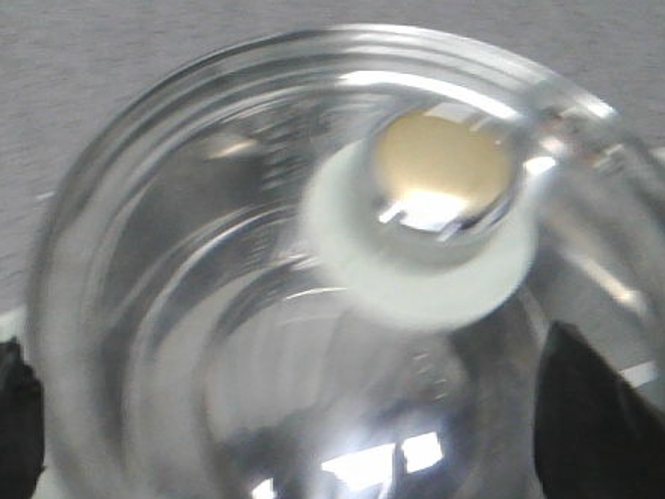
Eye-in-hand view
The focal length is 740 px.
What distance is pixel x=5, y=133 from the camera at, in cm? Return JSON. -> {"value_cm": 44}
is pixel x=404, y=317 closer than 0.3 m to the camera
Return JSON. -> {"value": true}
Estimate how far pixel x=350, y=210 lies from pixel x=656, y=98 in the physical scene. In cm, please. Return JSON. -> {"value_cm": 39}
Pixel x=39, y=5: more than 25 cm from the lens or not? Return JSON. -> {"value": true}
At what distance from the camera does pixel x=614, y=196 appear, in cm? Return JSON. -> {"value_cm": 29}
